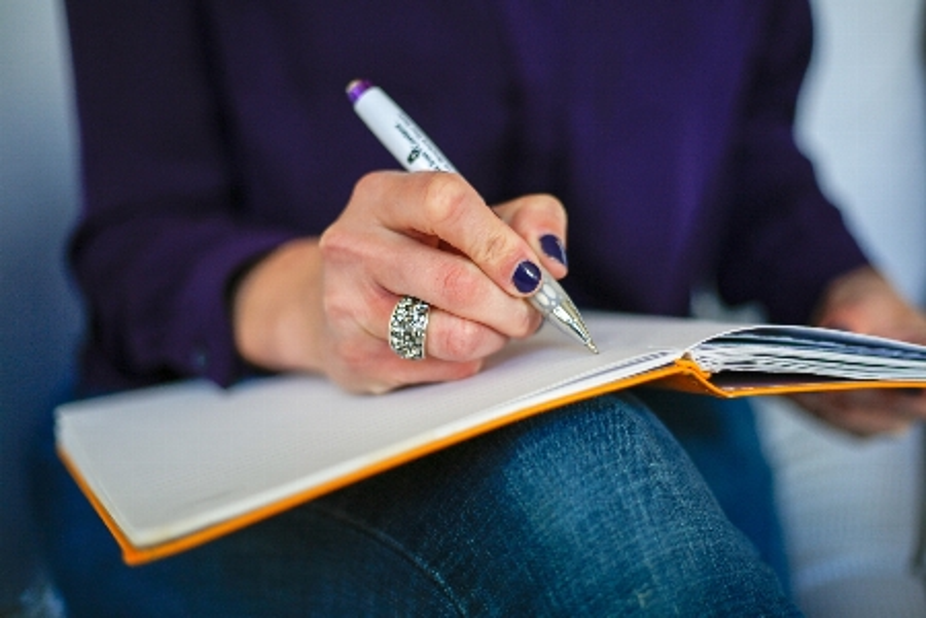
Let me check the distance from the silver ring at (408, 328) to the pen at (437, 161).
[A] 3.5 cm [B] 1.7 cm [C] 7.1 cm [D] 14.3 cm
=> [C]
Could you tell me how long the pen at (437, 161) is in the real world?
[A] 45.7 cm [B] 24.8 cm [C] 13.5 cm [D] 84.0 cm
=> [C]
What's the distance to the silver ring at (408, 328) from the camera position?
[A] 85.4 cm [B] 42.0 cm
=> [B]
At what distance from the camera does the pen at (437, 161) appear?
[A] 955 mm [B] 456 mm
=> [B]
